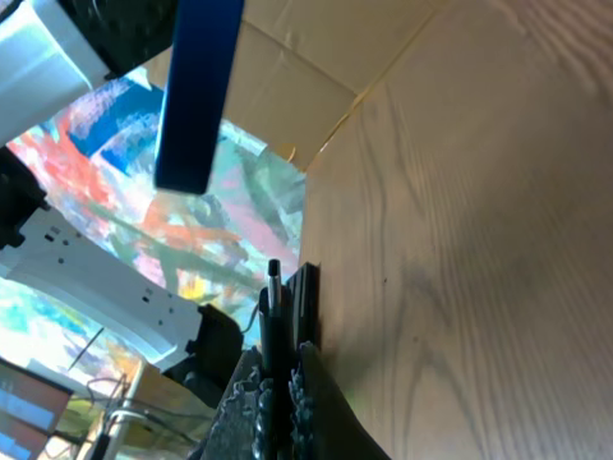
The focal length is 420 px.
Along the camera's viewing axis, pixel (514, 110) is forty-three centimetres out.
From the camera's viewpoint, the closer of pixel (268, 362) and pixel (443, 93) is pixel (268, 362).
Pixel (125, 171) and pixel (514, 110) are ninety-one centimetres apart.
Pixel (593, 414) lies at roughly twenty-five centimetres from the camera.
